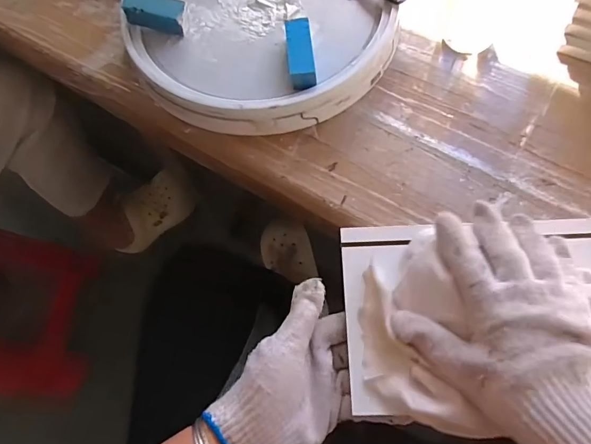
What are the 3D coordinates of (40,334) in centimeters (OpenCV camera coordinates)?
(-67.5, 29.4, 111.1)

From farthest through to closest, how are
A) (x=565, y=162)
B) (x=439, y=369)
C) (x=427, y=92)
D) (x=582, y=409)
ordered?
(x=427, y=92), (x=565, y=162), (x=439, y=369), (x=582, y=409)

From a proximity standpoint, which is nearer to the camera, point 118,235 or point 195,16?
point 195,16

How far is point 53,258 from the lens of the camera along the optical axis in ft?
3.452

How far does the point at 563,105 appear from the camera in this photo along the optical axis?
0.398m

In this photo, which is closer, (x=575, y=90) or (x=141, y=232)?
(x=575, y=90)

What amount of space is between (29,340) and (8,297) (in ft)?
0.504

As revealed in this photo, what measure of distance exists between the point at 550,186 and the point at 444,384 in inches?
8.28

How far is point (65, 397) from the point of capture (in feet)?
3.913

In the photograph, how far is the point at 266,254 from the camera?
35.62 inches

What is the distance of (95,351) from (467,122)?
119.3 cm

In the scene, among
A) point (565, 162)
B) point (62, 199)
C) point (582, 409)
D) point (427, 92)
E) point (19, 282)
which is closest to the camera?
point (582, 409)

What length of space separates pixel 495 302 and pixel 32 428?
1.321 m

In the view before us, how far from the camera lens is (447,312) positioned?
29.8 centimetres

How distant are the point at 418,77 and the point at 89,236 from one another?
3.179 ft

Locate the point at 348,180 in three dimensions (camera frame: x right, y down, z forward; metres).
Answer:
(0.050, -0.039, 0.383)

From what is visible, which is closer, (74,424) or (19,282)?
(19,282)

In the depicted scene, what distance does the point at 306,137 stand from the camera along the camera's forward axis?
1.327 feet

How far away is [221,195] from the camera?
0.941 m

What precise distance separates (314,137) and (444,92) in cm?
14.4

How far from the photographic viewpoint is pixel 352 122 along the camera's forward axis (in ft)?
1.330

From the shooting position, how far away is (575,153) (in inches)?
14.97

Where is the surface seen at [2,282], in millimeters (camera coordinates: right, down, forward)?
(-686, 140, 980)
